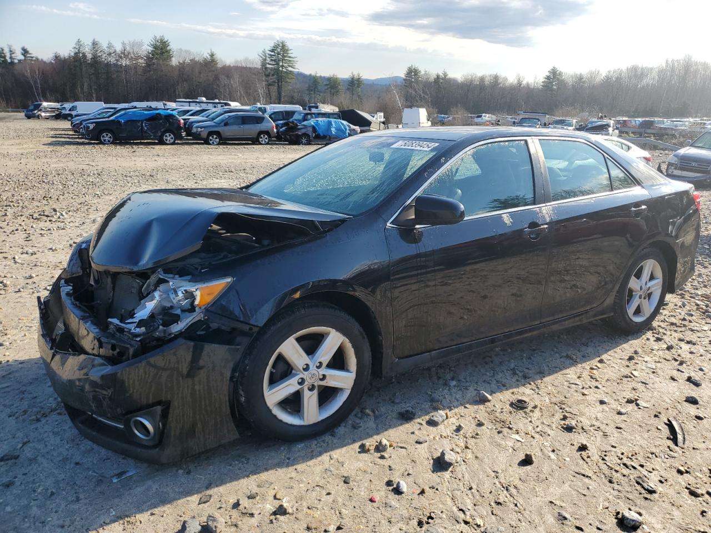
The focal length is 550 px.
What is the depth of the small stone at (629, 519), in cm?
252.5
